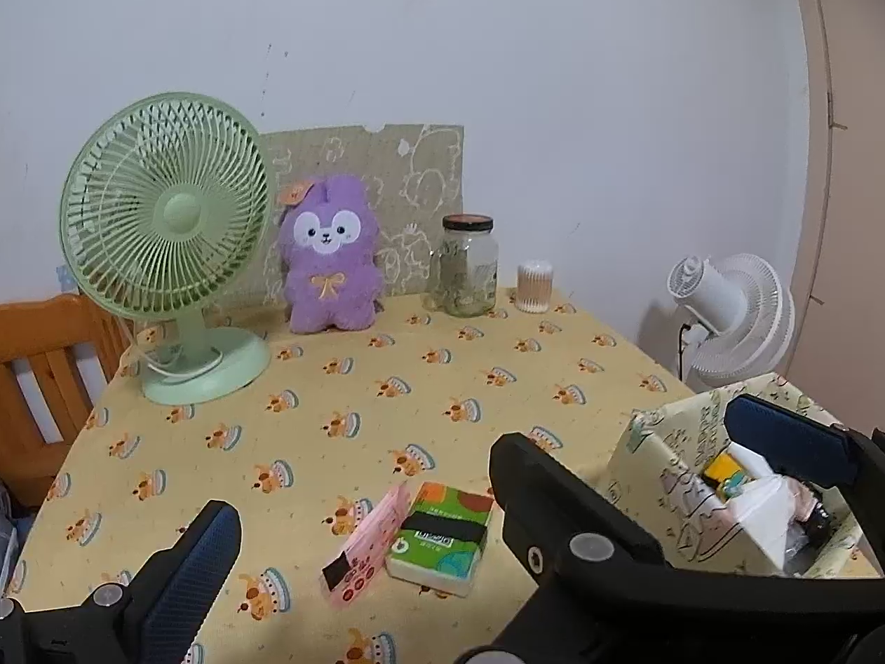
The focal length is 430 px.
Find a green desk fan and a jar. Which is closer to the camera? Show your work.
Green desk fan: at (167, 193), depth: about 29.9 cm
Jar: at (463, 266), depth: about 58.1 cm
Compare the depths: 29.9 < 58.1
Answer: green desk fan
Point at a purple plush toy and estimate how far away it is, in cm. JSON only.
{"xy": [327, 234], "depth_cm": 54.2}
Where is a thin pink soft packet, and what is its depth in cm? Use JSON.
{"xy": [346, 576], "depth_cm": 23.6}
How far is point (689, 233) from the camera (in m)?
0.762
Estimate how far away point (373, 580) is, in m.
0.257
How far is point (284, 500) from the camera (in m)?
0.320
